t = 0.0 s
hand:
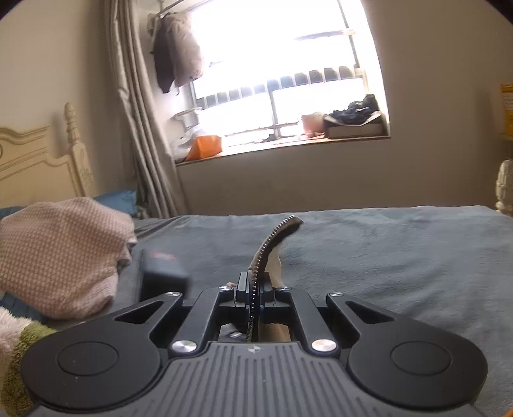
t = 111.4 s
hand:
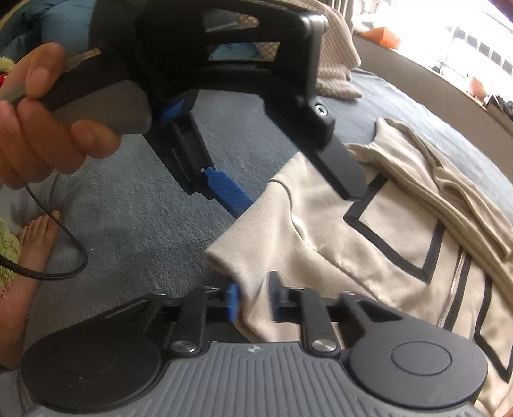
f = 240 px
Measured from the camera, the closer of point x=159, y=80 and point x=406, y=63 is point x=159, y=80.
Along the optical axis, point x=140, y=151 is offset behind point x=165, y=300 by 18.9 centimetres.
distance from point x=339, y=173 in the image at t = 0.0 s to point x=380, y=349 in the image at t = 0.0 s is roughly 126.9 centimetres
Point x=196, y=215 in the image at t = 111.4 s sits 22.1 centimetres from the camera.
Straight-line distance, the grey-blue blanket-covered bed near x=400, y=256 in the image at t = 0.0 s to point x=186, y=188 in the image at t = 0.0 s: 151.2 centimetres.
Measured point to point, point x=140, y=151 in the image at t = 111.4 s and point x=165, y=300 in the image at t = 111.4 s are 25.0 centimetres apart.
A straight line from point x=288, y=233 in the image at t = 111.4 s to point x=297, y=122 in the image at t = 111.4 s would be 12.6 centimetres long.
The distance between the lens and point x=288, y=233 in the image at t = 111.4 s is 19.9 centimetres.
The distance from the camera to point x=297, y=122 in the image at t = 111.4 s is 8.3 centimetres.
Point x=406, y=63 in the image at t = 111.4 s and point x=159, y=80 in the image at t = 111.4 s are 172.0 centimetres apart.
